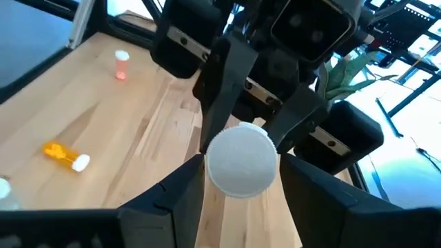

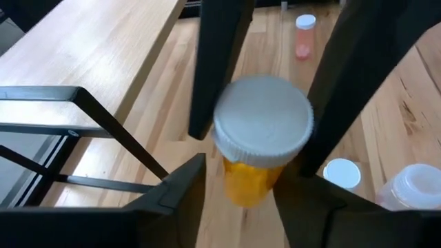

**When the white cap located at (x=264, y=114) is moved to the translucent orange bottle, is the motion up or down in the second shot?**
up

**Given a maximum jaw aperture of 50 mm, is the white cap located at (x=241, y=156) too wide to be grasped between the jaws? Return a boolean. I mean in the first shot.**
false

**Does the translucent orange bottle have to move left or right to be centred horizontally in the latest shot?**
left

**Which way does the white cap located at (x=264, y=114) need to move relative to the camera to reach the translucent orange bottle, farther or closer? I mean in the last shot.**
farther

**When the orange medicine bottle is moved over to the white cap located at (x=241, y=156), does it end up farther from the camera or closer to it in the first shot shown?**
closer

